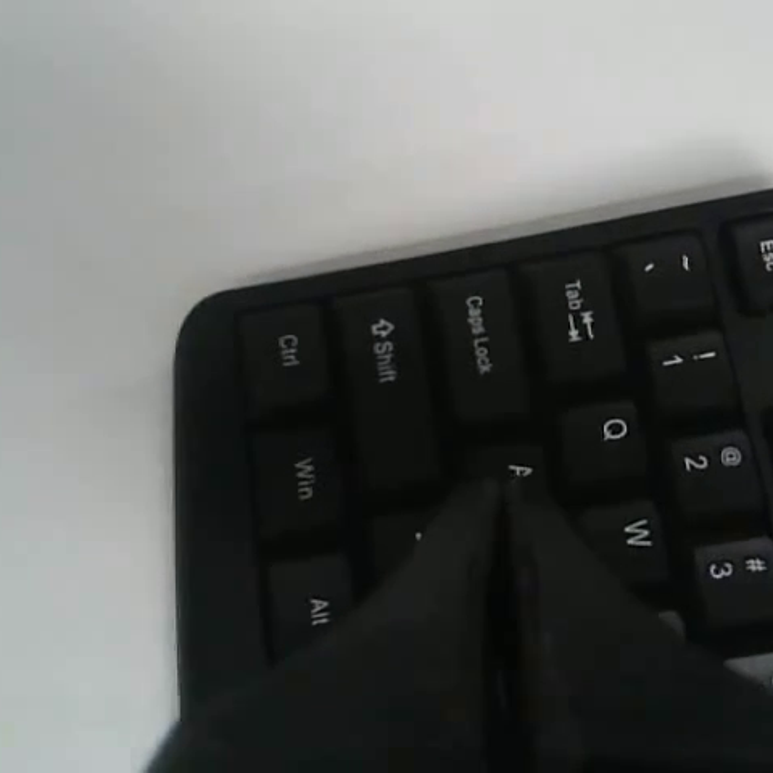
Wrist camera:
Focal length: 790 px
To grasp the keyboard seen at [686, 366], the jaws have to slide right.
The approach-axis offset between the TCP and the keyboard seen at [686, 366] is 0.03 meters.
